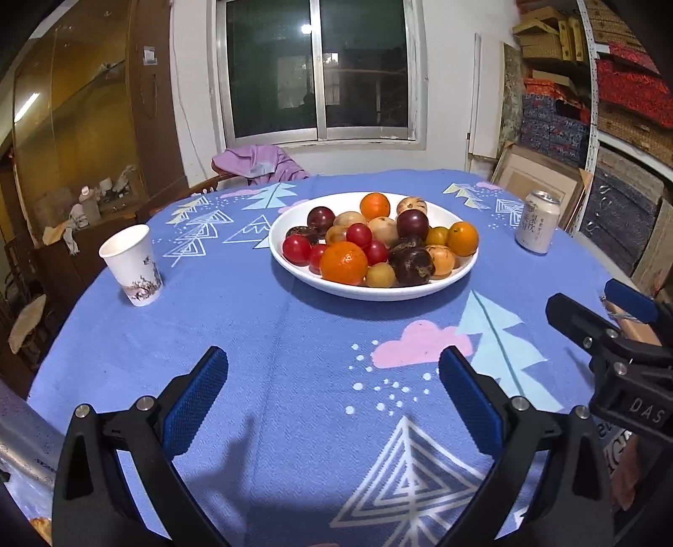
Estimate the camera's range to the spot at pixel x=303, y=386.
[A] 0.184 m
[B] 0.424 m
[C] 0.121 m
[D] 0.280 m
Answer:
[A]
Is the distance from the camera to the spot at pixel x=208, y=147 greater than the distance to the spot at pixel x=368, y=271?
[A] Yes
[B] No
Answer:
[A]
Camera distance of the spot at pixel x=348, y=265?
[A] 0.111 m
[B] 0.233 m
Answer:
[B]
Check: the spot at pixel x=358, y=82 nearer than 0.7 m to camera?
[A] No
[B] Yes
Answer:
[A]
